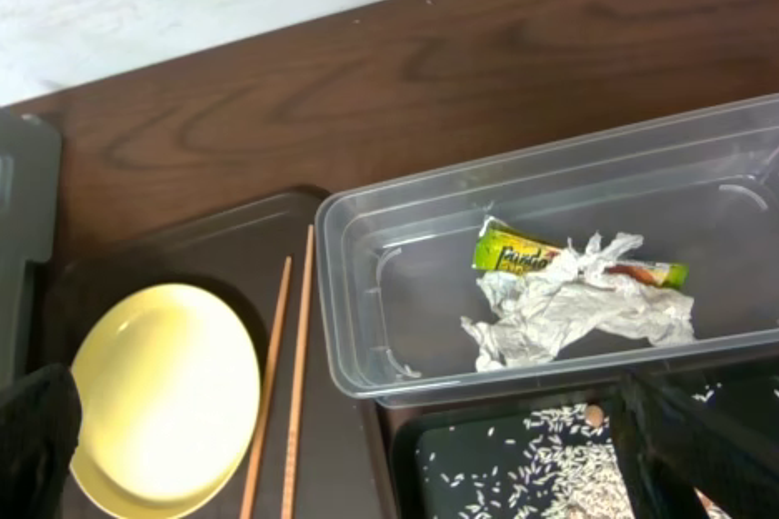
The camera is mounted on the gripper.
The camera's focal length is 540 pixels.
Laterally, the yellow plate near (167,361) lies away from the gripper tips by 15.0cm to the left.
Depth-wise, along the approach, the yellow plate near (167,361) lies in front of the fingers by 29.9cm.
